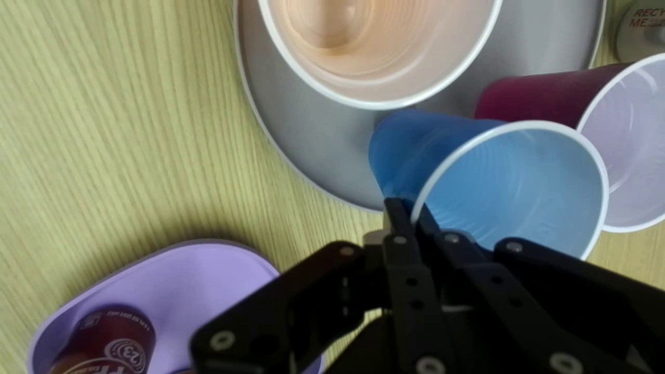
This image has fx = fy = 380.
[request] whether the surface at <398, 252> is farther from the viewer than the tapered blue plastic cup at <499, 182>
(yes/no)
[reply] No
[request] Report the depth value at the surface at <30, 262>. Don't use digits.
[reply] Twenty-six centimetres
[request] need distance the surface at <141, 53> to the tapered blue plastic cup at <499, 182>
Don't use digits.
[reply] Twenty-two centimetres
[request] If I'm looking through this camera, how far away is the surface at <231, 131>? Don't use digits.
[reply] Twenty-six centimetres
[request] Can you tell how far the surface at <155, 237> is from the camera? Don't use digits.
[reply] Twenty-eight centimetres
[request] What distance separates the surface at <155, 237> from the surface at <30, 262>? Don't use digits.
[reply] Eight centimetres
